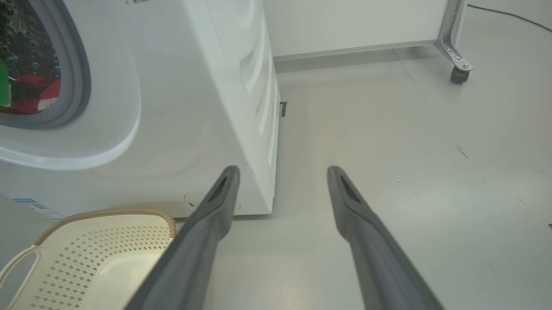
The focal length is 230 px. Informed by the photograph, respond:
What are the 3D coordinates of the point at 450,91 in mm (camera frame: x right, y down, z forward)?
(542, -198, 681)

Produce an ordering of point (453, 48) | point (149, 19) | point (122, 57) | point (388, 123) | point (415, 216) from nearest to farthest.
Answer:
point (149, 19)
point (122, 57)
point (415, 216)
point (388, 123)
point (453, 48)

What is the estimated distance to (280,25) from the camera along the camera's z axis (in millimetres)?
749

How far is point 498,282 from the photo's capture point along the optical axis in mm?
351

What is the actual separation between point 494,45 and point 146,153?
4.029 feet

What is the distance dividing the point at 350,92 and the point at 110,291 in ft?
2.69

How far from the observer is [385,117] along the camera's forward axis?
2.125 ft

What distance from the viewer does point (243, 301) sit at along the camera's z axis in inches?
15.45

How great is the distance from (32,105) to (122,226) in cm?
24.1

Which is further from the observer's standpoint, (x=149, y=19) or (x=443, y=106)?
(x=443, y=106)

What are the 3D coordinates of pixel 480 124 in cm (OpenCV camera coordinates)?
(54.4, -8.2, 58.0)

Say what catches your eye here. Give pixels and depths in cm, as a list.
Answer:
- small blue label (33, 206): 47.2 cm
- basket (106, 213): 38.1 cm
- washing machine (201, 80): 22.8 cm
- small caster wheel (459, 74): 67.9 cm
- grey seal (80, 70): 23.9 cm
- white panel (347, 20): 72.6 cm

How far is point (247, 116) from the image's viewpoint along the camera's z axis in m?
0.34

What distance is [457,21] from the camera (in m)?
0.71

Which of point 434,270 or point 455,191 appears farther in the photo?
point 455,191

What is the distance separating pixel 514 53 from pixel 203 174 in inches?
45.15

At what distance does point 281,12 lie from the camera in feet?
2.35

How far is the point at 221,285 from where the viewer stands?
415mm
